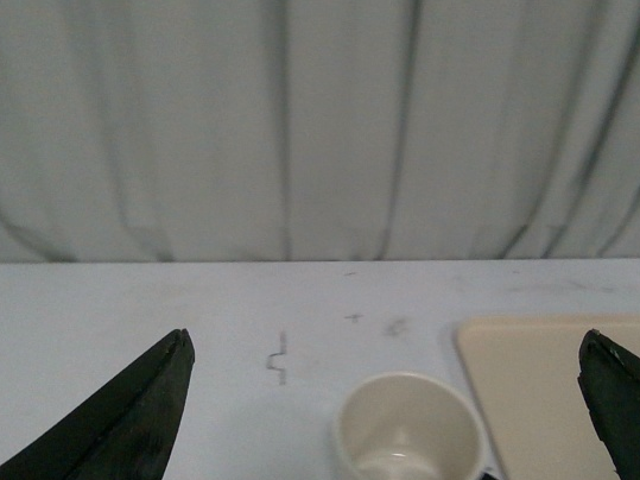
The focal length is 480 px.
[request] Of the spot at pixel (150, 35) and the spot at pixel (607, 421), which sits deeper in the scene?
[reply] spot at pixel (150, 35)
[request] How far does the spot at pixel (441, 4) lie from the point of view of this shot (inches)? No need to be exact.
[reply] 16
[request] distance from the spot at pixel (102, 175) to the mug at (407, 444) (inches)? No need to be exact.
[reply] 16
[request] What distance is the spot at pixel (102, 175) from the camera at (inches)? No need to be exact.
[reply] 20
